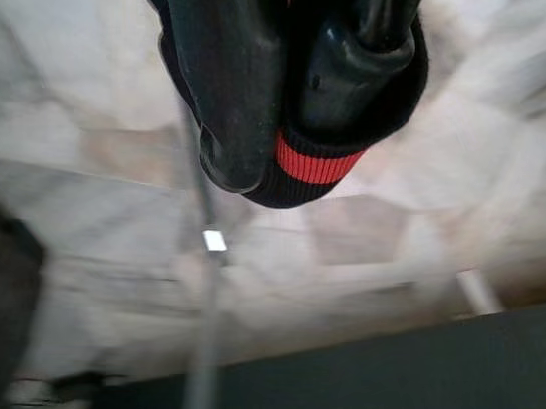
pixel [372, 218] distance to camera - 103.2 cm
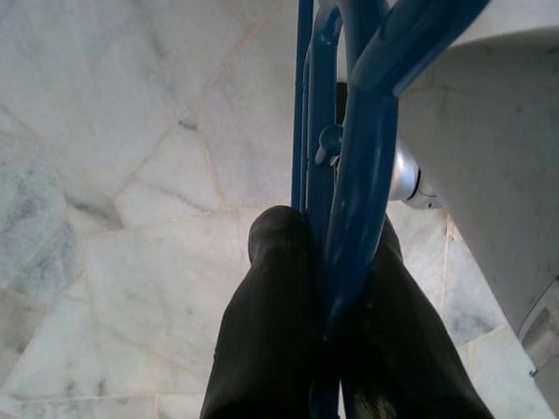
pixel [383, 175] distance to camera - 6.0 cm
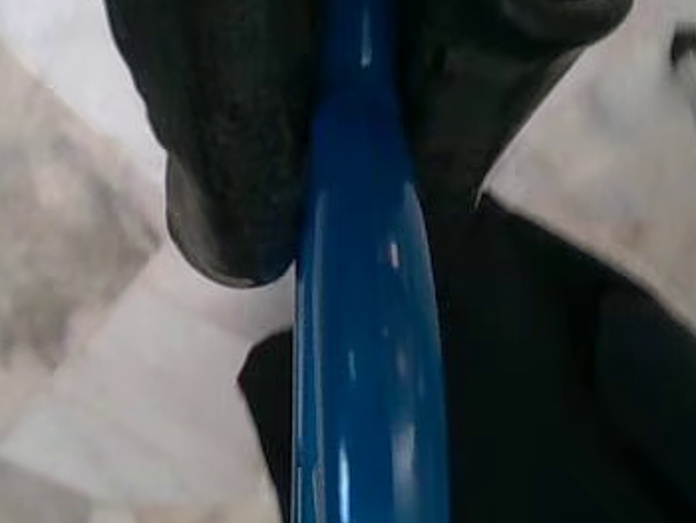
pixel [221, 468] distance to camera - 102.0 cm
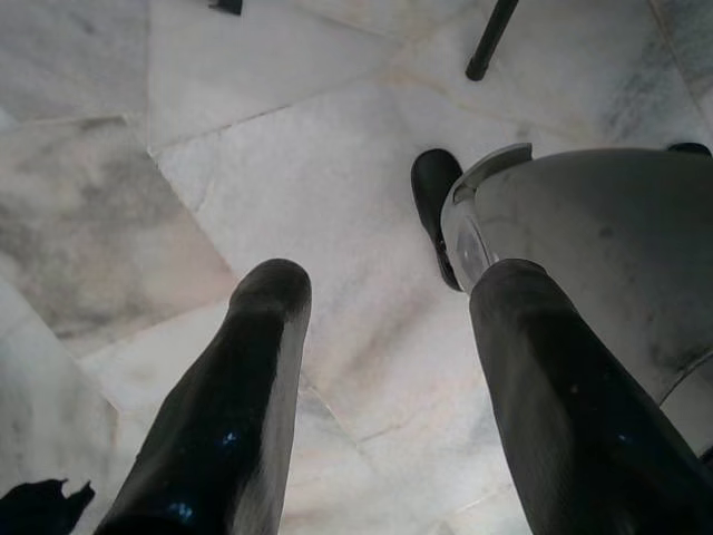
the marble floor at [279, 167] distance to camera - 58.6 cm
